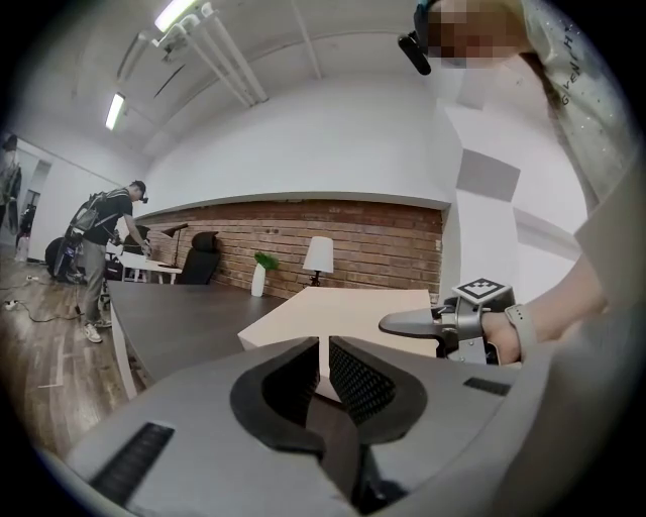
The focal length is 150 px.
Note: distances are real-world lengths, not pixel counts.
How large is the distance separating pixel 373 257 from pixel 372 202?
0.368 metres

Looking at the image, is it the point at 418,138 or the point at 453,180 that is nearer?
the point at 453,180

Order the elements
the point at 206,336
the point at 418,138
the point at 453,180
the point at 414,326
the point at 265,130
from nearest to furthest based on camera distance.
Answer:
the point at 414,326
the point at 206,336
the point at 453,180
the point at 418,138
the point at 265,130

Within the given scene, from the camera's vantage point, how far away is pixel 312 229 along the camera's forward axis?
3.305 feet

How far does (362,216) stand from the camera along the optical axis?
0.941 metres

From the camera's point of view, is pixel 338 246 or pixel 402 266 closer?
pixel 402 266

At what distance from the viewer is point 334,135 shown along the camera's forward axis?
934mm

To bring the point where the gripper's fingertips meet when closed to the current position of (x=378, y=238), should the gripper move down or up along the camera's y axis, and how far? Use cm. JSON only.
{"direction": "up", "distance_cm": 17.4}

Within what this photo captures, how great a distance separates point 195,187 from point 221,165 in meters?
0.418

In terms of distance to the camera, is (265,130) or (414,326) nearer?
(414,326)

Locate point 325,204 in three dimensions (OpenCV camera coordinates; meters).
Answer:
(0.001, -0.373, 1.014)

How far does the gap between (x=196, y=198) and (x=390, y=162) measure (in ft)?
5.805

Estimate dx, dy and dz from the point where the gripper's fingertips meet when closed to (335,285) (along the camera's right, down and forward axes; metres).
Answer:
(0.054, 0.109, 0.802)

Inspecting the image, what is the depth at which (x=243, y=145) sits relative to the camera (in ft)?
3.834

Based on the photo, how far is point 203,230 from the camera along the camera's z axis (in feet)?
4.269

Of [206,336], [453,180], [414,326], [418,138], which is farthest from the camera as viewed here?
[418,138]

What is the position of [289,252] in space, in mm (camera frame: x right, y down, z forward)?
(-246, -38, 1019)

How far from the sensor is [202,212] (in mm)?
1358

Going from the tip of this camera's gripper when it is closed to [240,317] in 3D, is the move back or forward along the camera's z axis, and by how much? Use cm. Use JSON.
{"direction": "forward", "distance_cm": 38.6}

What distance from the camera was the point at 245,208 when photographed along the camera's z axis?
1187 mm

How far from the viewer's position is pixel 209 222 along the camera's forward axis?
1292 millimetres

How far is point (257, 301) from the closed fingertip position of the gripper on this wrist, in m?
0.788

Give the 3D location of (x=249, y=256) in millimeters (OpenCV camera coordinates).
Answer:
(-577, -12, 1095)

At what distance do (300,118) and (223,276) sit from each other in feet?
5.003

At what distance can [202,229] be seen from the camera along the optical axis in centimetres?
130.9

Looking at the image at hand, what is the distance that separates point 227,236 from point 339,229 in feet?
3.187

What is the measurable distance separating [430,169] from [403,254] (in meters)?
0.567
